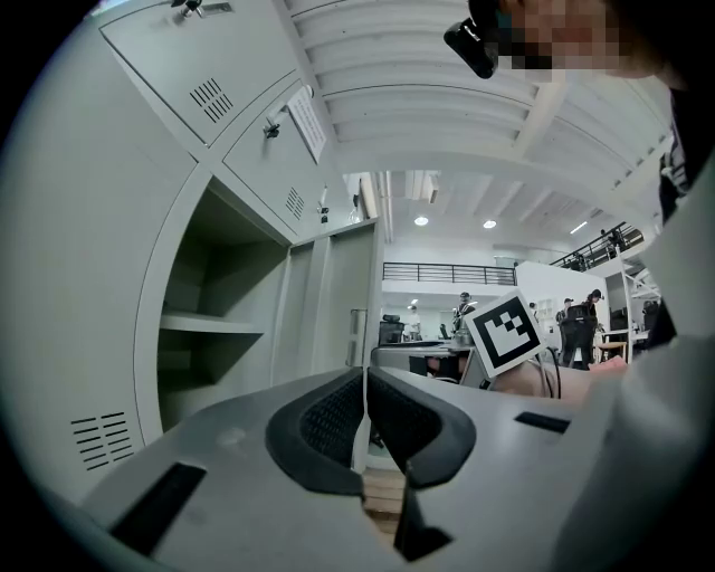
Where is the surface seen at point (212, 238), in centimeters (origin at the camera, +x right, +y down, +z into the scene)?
(-45.1, -14.5, 41.0)

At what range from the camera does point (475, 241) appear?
218.80 inches

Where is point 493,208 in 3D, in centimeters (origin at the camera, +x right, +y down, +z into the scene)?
(412.9, -242.1, 419.9)

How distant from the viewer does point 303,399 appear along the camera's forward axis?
6.7 centimetres

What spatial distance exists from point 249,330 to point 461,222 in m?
6.760

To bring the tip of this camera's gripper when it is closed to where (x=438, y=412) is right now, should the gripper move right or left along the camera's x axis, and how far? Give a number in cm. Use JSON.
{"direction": "right", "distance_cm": 2.3}

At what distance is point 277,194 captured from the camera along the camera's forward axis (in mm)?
323

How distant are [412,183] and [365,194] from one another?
1390 mm

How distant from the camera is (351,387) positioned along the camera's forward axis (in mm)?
91

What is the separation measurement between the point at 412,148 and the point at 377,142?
14.02 inches

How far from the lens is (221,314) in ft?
1.398

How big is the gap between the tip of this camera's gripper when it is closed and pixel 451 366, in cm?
10.3

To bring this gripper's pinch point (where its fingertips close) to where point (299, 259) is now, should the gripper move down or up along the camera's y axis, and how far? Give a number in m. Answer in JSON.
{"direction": "up", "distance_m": 0.116}

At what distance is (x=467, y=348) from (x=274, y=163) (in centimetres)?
45.6

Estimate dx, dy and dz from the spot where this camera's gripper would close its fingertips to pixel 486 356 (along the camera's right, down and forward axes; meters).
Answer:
(0.104, 0.010, 0.014)

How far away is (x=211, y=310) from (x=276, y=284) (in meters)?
0.286

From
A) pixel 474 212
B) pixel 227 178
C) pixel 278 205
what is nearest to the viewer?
pixel 227 178

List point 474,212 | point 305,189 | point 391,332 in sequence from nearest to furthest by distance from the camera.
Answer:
point 305,189 < point 391,332 < point 474,212

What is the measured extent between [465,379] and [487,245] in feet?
23.670

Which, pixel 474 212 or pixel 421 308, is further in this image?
pixel 421 308

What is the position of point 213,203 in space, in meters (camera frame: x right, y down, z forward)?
(-0.260, -0.146, 0.227)

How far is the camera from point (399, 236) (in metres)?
6.401

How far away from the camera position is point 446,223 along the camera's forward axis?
5549 mm

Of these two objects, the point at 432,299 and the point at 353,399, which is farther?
the point at 432,299

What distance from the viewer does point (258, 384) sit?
347 mm

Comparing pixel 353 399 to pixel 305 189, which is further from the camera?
pixel 305 189

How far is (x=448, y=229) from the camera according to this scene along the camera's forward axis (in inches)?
219.77
